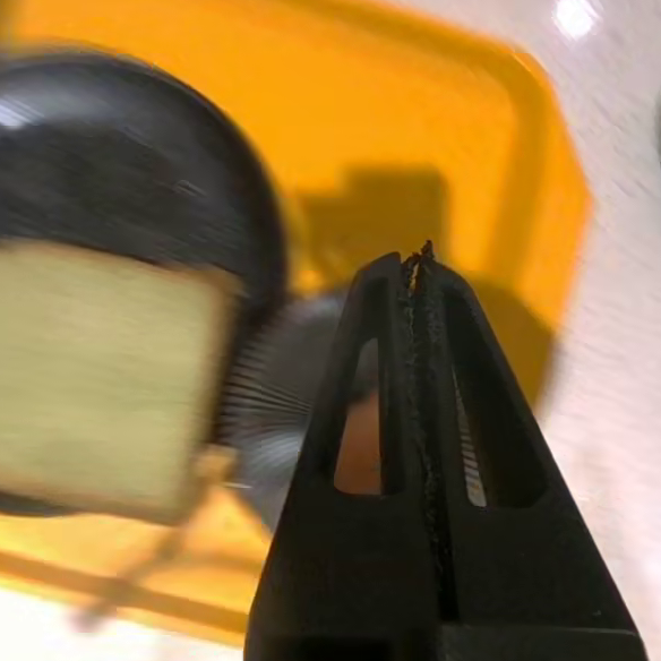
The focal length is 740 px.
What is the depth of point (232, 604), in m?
0.330
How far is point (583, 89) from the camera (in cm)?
36.9
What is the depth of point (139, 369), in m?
0.300
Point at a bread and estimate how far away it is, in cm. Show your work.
Location: (44, 362)
Edges: (19, 494), (67, 246)
Span in pixels = √((67 - 19)² + (494 - 246)²) = 253 px
Real span ≈ 10.2 cm
Distance from the camera = focal length × real span / span in pixels = 740 × 10.2 / 253 = 29.8 cm
